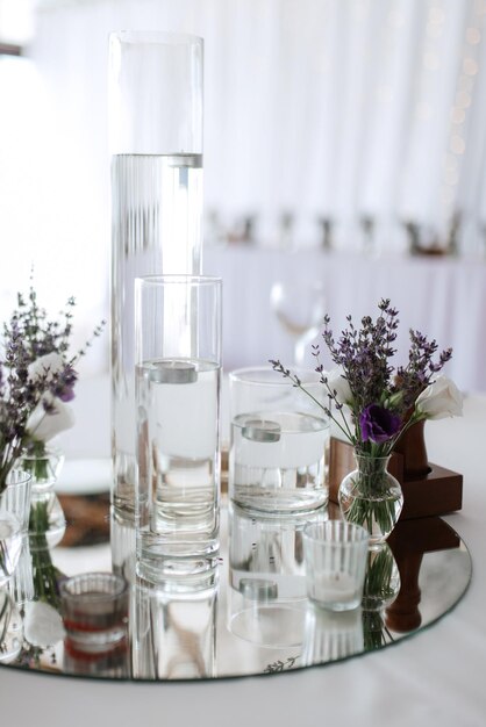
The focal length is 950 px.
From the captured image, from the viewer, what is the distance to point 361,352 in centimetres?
93

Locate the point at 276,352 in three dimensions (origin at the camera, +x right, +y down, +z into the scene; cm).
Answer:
(16, -5, 473)

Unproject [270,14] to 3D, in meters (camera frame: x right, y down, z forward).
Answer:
(0.17, -2.19, 5.95)

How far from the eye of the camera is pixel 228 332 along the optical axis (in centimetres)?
491

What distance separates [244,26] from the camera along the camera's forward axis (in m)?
6.06

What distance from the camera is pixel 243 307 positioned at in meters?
4.77

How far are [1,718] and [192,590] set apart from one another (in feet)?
0.76

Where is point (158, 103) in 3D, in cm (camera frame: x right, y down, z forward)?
(-9, -28, 102)

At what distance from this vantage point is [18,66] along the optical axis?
268 inches

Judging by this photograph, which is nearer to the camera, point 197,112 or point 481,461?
point 197,112

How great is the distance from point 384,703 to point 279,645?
10 cm

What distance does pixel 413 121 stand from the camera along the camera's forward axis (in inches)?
218

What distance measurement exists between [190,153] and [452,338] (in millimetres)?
3339

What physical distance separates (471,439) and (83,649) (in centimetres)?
88

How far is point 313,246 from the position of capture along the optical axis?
17.7 ft

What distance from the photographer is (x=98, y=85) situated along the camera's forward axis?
6.59m

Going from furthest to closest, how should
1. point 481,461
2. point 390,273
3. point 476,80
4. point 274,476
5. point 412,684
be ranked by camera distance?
point 476,80 > point 390,273 > point 481,461 > point 274,476 > point 412,684

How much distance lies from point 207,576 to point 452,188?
489 centimetres

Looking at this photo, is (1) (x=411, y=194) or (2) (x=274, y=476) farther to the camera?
(1) (x=411, y=194)

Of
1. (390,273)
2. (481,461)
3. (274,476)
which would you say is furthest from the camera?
(390,273)

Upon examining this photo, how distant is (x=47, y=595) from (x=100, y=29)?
6.30m

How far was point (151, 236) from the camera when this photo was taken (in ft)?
3.32

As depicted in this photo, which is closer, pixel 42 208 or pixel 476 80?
pixel 476 80
